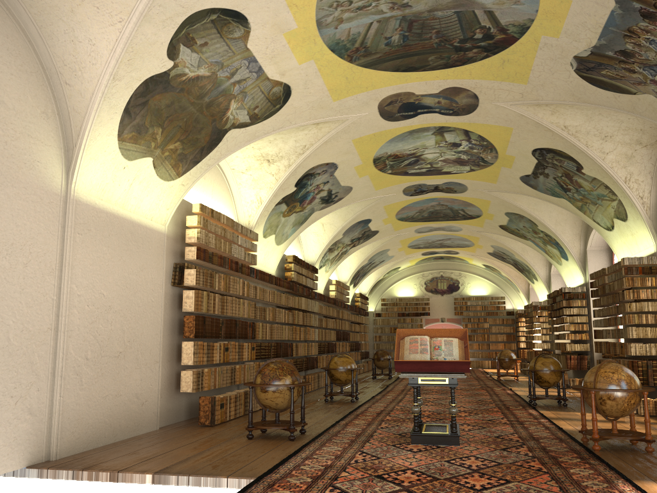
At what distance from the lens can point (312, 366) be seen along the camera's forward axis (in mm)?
22382

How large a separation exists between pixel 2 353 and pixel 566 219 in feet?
63.7

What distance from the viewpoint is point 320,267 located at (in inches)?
993

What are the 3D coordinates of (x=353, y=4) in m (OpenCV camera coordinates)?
(0.42, -4.31, 9.66)

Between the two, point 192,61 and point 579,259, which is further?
point 579,259

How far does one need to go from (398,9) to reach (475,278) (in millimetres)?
31853

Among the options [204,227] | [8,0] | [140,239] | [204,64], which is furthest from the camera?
[204,227]

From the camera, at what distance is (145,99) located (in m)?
9.56

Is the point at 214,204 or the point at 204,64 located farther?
the point at 214,204

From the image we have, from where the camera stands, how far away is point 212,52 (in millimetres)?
9654

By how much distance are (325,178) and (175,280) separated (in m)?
6.60

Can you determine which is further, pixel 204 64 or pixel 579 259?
pixel 579 259

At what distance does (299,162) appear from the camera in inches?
609

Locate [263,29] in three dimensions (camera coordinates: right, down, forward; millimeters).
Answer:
(-1110, -3896, 9696)

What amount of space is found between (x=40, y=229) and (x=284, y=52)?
5281 millimetres

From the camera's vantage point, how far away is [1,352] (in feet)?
25.1

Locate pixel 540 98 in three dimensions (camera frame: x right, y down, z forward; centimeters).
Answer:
(471, -353, 1263)

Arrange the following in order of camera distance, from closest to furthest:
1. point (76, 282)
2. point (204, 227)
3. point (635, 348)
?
point (76, 282), point (204, 227), point (635, 348)

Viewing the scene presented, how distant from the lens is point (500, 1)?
954 cm

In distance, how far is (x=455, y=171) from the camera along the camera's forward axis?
19.3 m

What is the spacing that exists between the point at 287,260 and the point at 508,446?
1205 cm

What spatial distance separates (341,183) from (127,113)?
388 inches

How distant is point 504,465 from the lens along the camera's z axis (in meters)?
7.99
